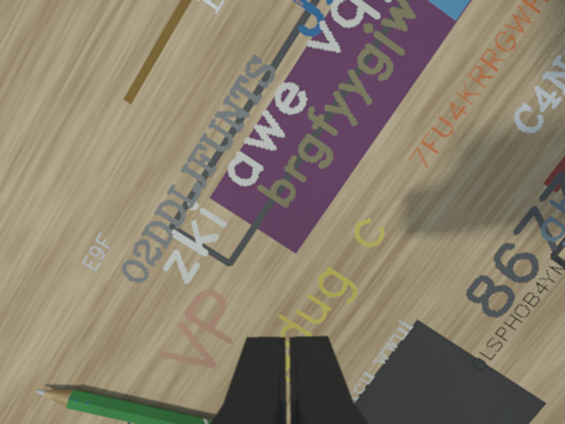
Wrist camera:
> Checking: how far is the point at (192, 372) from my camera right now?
Around 226 millimeters
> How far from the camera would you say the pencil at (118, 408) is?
Around 221 millimeters
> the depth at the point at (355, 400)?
Around 229 millimeters
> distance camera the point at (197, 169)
Around 207 millimeters
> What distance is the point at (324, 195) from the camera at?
Around 209 millimeters
